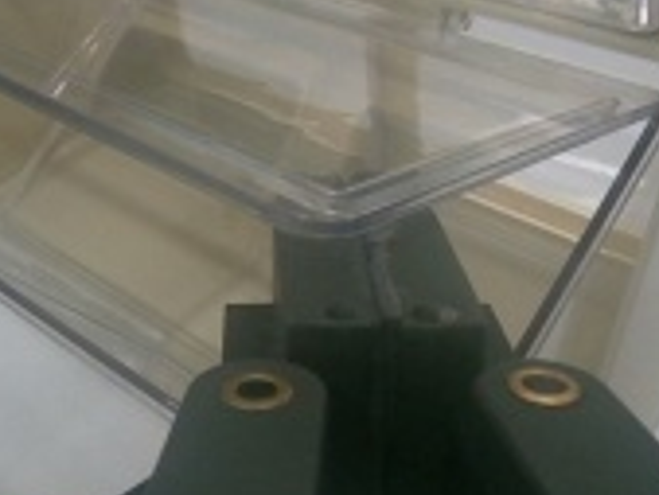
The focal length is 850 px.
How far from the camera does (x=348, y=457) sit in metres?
0.084

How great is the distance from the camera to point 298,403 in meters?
0.074

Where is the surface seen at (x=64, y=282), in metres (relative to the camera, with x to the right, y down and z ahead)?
(-0.095, 0.013, 0.298)

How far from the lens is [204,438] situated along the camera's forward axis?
6.9 cm

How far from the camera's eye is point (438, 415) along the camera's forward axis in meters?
0.083

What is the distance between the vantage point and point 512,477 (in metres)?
0.067

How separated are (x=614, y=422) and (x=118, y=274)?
0.809 feet

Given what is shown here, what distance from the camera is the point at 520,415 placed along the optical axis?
0.072 meters

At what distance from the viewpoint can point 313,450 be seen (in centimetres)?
6.7

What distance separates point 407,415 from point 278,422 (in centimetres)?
1.7

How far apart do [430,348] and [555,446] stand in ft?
0.063

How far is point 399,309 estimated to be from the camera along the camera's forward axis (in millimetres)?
87

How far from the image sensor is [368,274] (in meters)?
0.096

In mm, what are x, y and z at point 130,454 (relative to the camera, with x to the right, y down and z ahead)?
(-58, 60, 240)

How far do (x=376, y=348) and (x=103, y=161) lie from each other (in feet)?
0.916

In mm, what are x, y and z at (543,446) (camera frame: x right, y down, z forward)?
(17, 16, 67)
